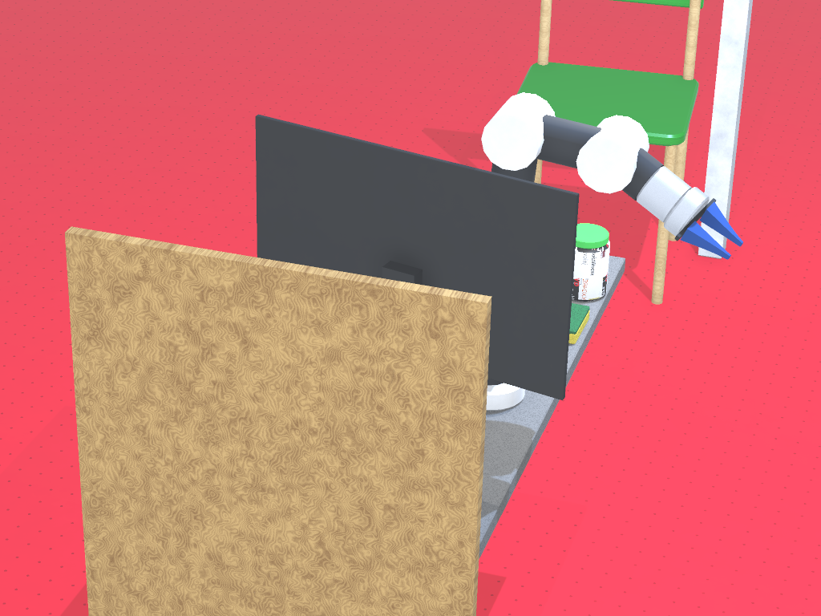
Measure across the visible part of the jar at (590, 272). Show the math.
True span ~ 13.3 cm
Edges: (589, 300), (594, 224)
Apparent span = sqrt((594 - 589)**2 + (300 - 224)**2) = 76 px
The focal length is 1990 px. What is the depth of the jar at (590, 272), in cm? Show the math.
Depth = focal length * true span / apparent span = 1990 * 13.3 / 76 = 348.2 cm
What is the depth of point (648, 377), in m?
4.672
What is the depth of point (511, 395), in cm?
314.3
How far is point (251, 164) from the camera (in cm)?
571.9
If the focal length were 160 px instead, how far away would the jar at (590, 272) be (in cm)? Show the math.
Depth = focal length * true span / apparent span = 160 * 13.3 / 76 = 28.0 cm
